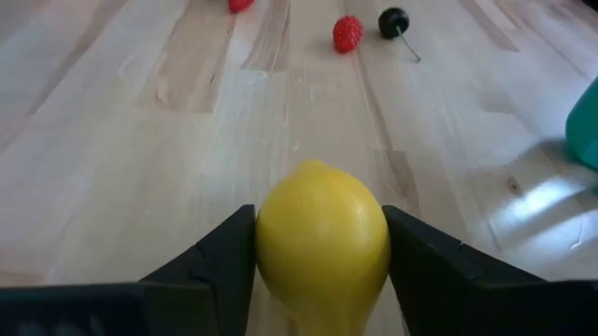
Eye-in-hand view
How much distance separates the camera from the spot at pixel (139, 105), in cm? The camera is 16.9cm from the spot at pixel (139, 105).
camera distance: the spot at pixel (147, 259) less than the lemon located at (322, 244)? no
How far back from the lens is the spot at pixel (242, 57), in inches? Estimated at 8.4in.
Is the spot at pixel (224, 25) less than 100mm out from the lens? no
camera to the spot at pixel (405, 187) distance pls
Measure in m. That's 0.159m.
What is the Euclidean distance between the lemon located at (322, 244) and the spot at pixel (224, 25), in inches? They're about 8.4in apart.
